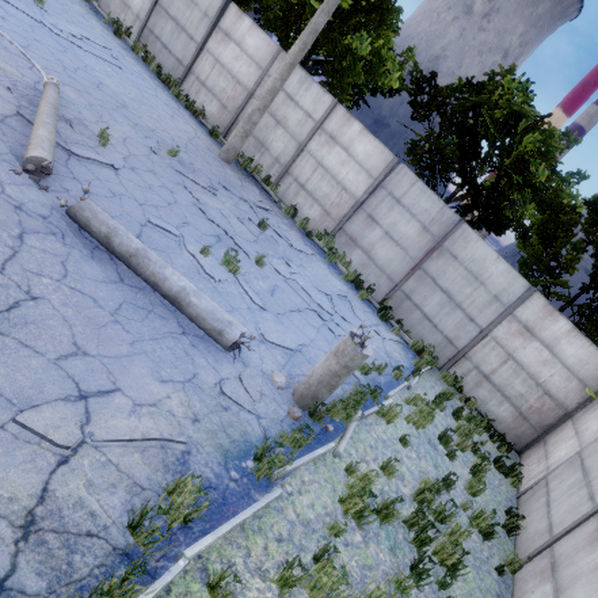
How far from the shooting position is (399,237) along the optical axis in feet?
45.7

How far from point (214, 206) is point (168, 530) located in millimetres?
8346

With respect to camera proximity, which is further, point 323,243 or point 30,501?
point 323,243

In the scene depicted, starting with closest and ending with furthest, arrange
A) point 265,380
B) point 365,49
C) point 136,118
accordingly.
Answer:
point 265,380
point 136,118
point 365,49

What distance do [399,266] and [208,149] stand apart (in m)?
7.16

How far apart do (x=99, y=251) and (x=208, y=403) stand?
2.81m

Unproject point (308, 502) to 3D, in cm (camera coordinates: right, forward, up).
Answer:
(13, 531, -256)

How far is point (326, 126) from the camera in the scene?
14951mm

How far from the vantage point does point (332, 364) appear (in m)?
6.44

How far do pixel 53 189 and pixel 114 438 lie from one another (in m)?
4.49

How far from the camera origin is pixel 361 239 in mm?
14506

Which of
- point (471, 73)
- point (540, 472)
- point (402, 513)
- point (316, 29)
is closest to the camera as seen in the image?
point (402, 513)

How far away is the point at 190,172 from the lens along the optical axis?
38.7 feet

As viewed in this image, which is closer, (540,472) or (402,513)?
(402,513)

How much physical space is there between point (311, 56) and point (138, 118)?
887 centimetres

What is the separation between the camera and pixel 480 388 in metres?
12.6

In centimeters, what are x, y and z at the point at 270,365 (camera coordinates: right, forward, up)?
(-44, 719, -111)

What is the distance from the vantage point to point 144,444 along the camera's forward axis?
14.9 ft

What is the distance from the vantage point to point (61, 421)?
4153 millimetres

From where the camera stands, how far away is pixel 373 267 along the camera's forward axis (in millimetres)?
14287

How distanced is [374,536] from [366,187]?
11137 mm

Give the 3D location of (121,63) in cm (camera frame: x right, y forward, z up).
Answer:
(-570, 1551, 766)

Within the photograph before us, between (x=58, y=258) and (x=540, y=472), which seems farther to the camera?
(x=540, y=472)
